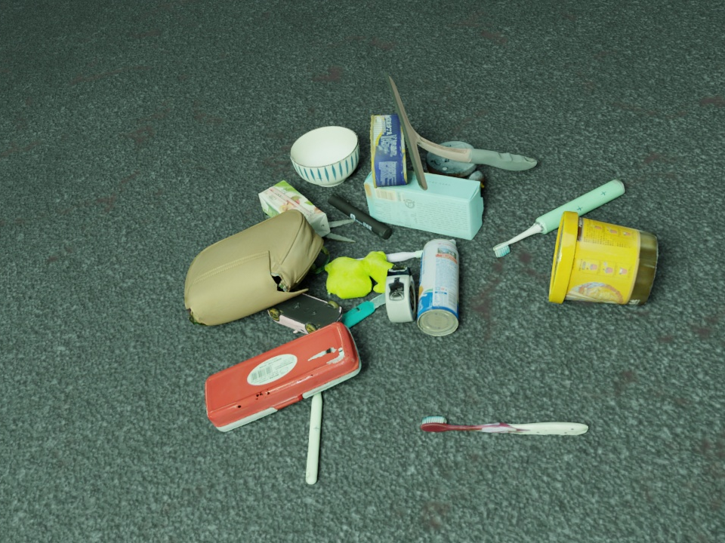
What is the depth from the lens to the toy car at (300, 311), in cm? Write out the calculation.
Opposite edges: (268, 310), (341, 315)
Real size parallel to the image plane ~ 10.1 cm
Apparent size = sqrt((341 - 268)**2 + (315 - 310)**2) = 73 px
Focal length ~ 690 px
Depth = focal length * real size / apparent size = 690 * 10.1 / 73 = 95.5 cm
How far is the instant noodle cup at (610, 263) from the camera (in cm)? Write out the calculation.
Opposite edges: (552, 258), (657, 257)
Real size parallel to the image plane ~ 13.2 cm
Apparent size = sqrt((657 - 552)**2 + (258 - 257)**2) = 105 px
Depth = focal length * real size / apparent size = 690 * 13.2 / 105 = 86.7 cm
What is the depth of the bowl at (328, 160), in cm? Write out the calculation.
Opposite edges: (290, 156), (359, 156)
Real size parallel to the image plane ~ 11.6 cm
Apparent size = 359 - 290 = 69 px
Depth = focal length * real size / apparent size = 690 * 11.6 / 69 = 116.0 cm
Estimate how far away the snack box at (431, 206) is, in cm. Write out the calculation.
Opposite edges: (364, 190), (483, 210)
Real size parallel to the image plane ~ 18.2 cm
Apparent size = sqrt((483 - 364)**2 + (210 - 190)**2) = 121 px
Depth = focal length * real size / apparent size = 690 * 18.2 / 121 = 103.8 cm
